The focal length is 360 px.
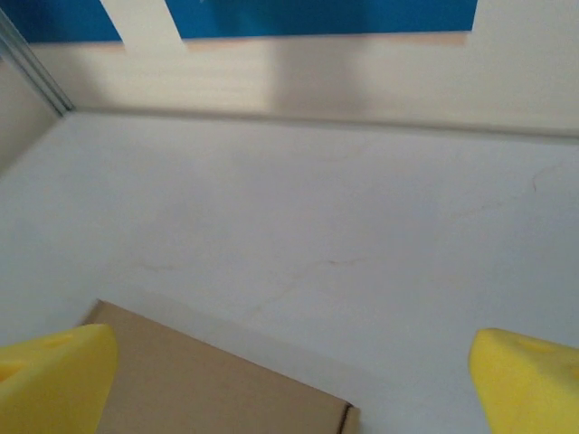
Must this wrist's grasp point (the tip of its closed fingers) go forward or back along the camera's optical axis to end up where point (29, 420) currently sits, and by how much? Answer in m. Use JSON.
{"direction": "back", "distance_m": 0.029}

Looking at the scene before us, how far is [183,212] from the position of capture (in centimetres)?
50.2

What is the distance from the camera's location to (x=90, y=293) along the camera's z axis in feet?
1.47

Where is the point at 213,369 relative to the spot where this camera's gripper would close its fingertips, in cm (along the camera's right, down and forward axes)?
(-6.7, 10.2, 22.0)

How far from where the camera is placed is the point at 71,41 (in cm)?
64.9

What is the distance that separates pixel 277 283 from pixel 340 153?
219 millimetres

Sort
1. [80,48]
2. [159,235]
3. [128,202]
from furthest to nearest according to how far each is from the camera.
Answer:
[80,48], [128,202], [159,235]

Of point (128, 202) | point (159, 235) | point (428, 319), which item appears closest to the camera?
point (428, 319)

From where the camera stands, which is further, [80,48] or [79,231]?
[80,48]

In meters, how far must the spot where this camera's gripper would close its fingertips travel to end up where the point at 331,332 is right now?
0.28

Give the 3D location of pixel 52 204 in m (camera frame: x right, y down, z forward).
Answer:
(-0.385, -0.020, 0.576)

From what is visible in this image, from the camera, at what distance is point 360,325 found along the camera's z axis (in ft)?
1.16

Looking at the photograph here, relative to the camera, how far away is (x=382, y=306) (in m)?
0.36

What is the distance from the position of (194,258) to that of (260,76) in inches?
12.12

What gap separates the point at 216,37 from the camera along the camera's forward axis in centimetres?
53.6

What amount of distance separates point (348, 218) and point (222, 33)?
0.34m

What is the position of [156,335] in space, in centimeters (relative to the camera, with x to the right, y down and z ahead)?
(-12.7, 11.5, 34.3)

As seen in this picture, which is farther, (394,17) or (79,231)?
(79,231)

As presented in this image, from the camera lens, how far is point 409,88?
1.612ft

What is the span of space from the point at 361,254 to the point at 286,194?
138 millimetres

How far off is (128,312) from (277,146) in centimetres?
31.5

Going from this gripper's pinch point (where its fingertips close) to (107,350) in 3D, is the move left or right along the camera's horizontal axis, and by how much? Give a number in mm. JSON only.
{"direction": "left", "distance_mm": 48}

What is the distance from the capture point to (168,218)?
0.50m

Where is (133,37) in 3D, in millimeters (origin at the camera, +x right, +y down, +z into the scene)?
(-259, -302, 592)

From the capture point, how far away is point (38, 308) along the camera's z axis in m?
0.45

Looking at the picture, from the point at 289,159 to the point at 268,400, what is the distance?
0.34m

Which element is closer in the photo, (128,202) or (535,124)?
(535,124)
